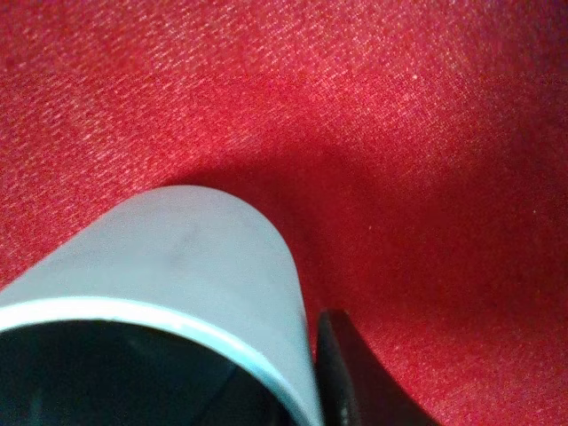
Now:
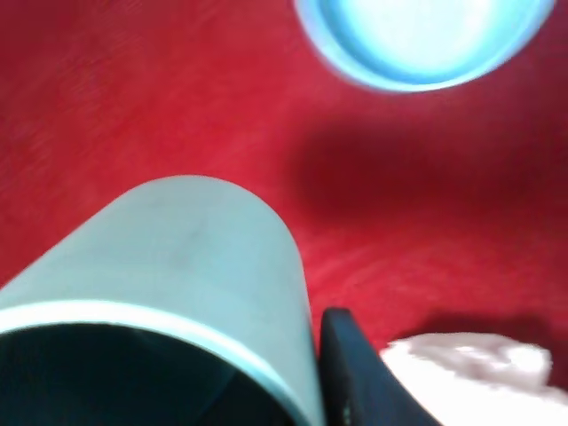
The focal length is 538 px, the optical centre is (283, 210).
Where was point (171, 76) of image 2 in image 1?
[339, 39]
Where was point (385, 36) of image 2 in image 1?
out of view
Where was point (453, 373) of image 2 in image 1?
out of view
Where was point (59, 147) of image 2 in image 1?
[130, 139]
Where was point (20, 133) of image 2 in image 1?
[66, 107]
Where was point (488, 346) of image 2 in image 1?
out of view
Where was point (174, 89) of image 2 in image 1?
[340, 61]
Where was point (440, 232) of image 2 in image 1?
out of view
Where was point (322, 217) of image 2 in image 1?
[550, 304]
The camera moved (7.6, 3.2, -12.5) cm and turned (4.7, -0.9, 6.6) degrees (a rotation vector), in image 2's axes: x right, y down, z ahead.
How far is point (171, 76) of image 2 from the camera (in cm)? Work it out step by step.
Same point in image 1: (339, 39)
Lens distortion: small
Corrected for the turn = (339, 39) rotated by (-4.7, 0.9, -6.6) degrees = (329, 81)
Disparity in x = 329 − 171 = 158 px
Pixels from centre = 329 − 283 = 46 px
Depth = (focal length × move right − pixels from centre × move ahead) / disparity = (538 × 7.6 − 46 × (-12.5)) / 158 = (4088.8 − (-575)) / 158 = 4663.8 / 158 = 29.5 cm
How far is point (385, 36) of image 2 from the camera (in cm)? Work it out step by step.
Same point in image 1: out of view, so can't triangulate
Depth by eye ≈ 28.7 cm
